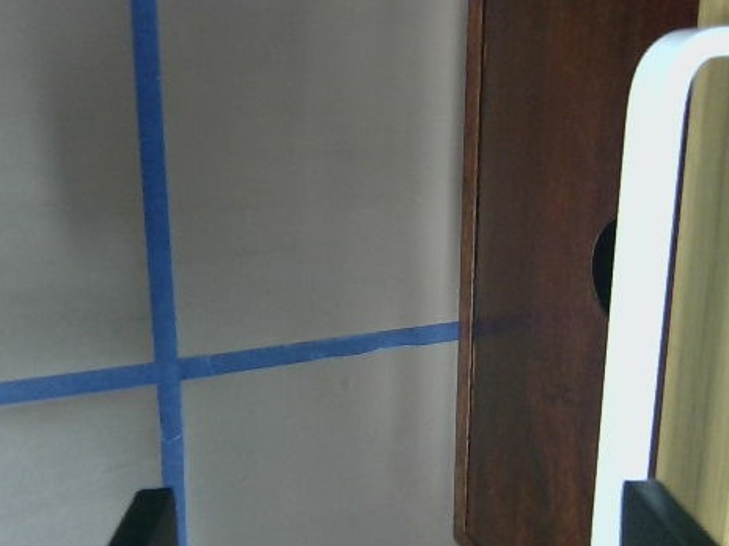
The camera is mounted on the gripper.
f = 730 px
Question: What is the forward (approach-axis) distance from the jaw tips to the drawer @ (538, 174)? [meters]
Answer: 0.142 meters

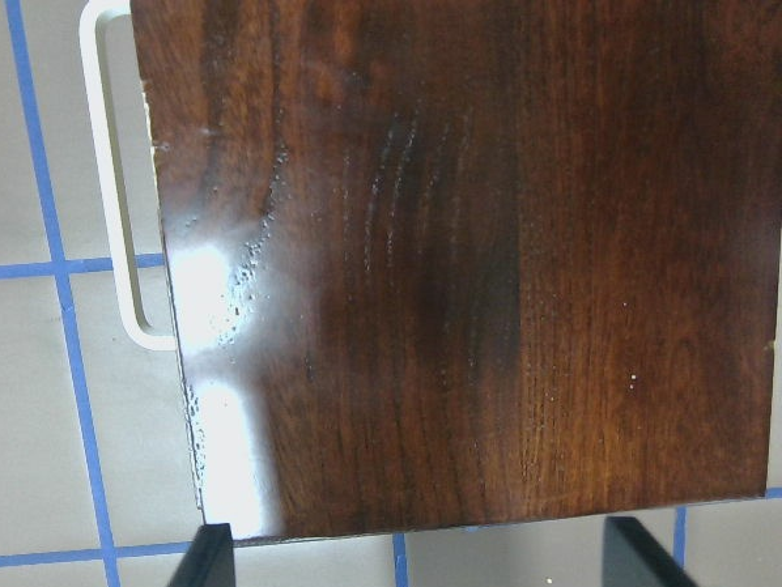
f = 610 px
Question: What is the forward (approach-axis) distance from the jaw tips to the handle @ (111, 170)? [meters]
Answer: 0.143 meters

